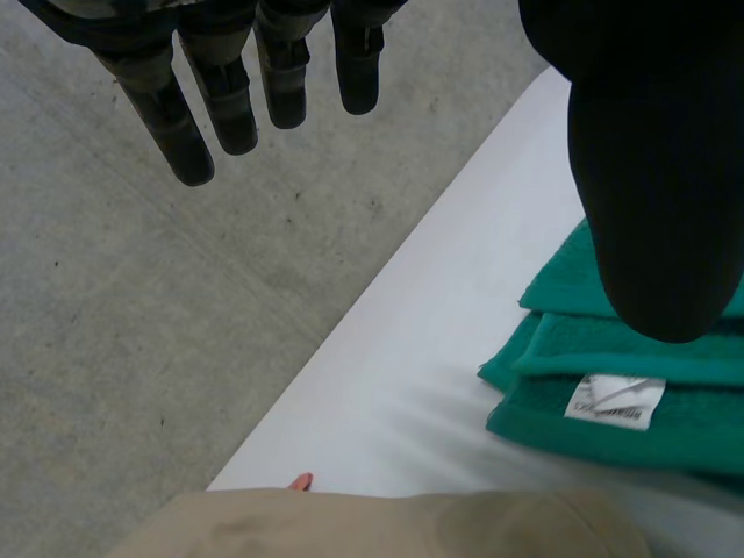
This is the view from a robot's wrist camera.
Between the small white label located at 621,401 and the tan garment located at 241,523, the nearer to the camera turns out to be the small white label.
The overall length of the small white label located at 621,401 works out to 4.0 centimeters.
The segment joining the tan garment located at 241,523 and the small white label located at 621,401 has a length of 23.8 centimeters.
